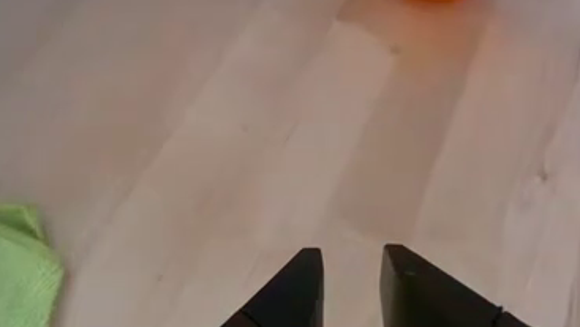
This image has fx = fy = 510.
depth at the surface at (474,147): 31.1 cm
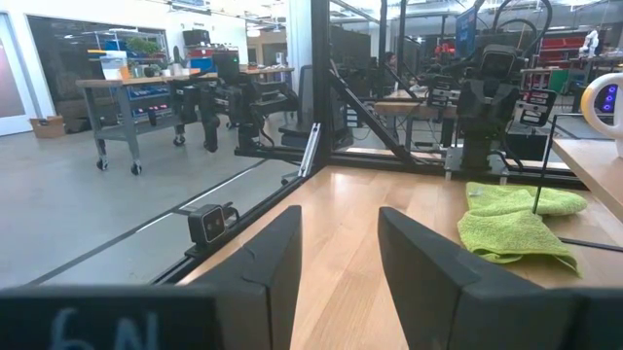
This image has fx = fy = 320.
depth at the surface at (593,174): 29.7 cm
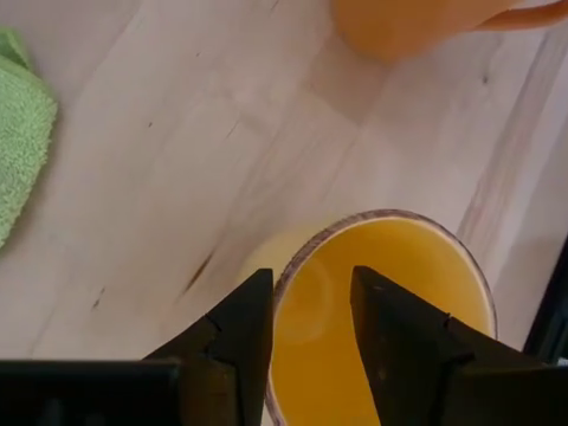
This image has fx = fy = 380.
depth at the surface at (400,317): 7.2 cm
